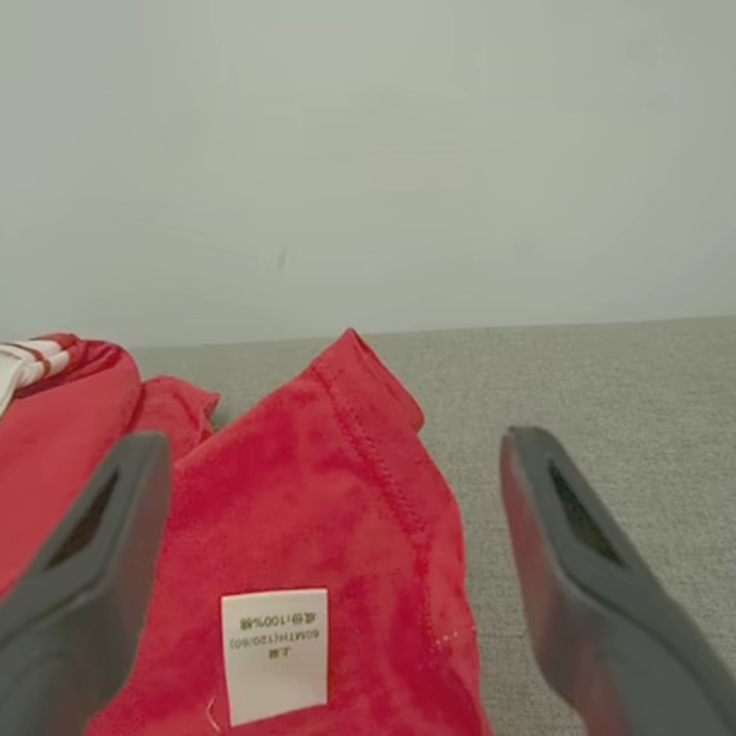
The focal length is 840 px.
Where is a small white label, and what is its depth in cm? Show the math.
Position in the image: (268, 621)
Edges: (226, 660), (328, 653)
Size in the image = √((328 - 226)² + (660 - 653)²) = 102 px
Real size ≈ 2.6 cm
Distance from the camera = focal length · real size / size in the image = 840 · 2.6 / 102 = 21.4 cm
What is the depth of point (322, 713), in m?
0.216
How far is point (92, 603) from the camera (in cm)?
8.6
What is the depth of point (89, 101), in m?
0.592
